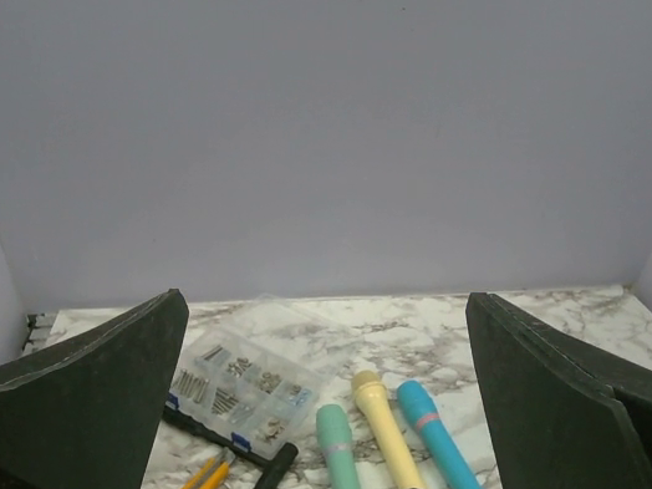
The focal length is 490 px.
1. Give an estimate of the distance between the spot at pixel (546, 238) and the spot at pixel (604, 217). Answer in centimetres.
Approximately 12.0 centimeters
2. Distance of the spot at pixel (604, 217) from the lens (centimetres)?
Approximately 91.3 centimeters
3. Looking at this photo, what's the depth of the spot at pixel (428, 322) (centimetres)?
Approximately 86.5 centimeters
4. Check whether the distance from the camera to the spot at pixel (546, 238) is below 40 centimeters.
No
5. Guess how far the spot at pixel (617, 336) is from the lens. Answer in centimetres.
Approximately 87.7 centimeters
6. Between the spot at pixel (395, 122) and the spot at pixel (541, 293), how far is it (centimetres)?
Approximately 49.8 centimeters
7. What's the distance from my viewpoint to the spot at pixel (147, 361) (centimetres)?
Approximately 12.3 centimeters
